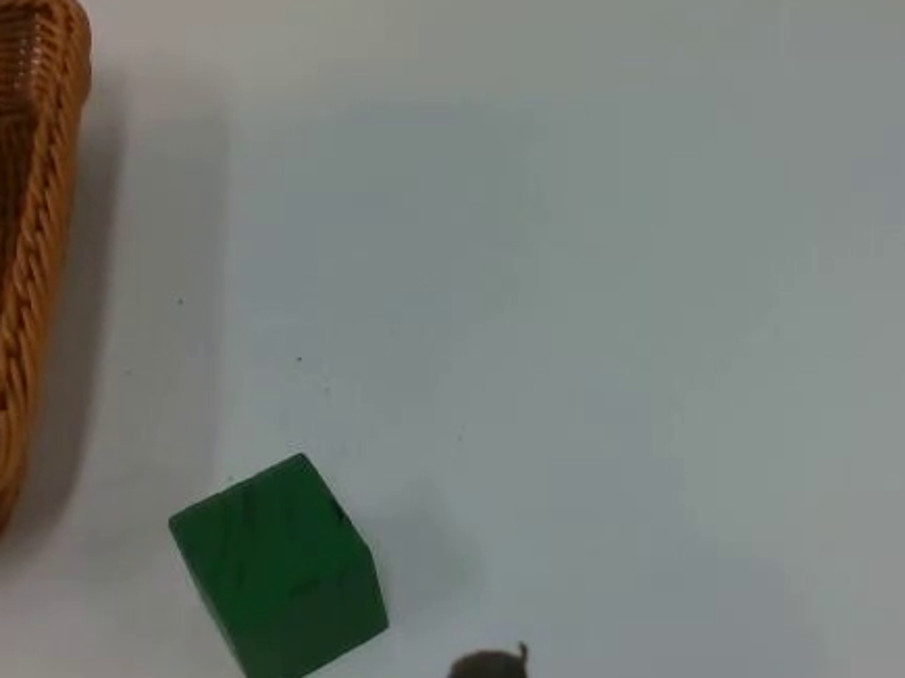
Does the woven basket located at (x=5, y=50) appear to the left or to the right of the green cube located at (x=281, y=566) in the frame? Answer: Left
Compared with 3.4 cm, is the green cube located at (x=281, y=566) wider? Answer: Yes
Does moving the green cube located at (x=281, y=566) to where the woven basket located at (x=5, y=50) is mean moving it farther from the camera or closer to the camera? Answer: Farther
To bring the green cube located at (x=281, y=566) over to the woven basket located at (x=5, y=50), does the robot need to move it down or up in the image? Answer: Up
